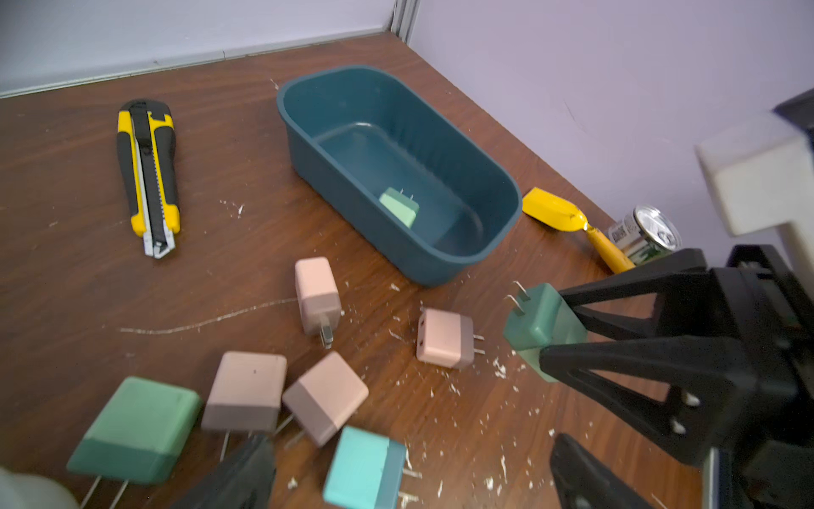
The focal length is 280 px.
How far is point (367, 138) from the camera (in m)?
0.364
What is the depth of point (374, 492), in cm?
17.7
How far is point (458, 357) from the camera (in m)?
0.240
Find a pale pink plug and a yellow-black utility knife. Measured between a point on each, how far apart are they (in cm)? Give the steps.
Pale pink plug: at (445, 347), depth ≈ 24.0 cm
Yellow-black utility knife: at (145, 138), depth ≈ 25.1 cm
Gap across the image ≈ 31.2 cm
Depth gap = 25.1 − 24.0 = 1.1 cm
Distance = √(gap across the image² + depth gap²) = √(31.2² + 1.1²) = 31.2 cm
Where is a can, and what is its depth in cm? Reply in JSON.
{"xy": [645, 237], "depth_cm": 37.6}
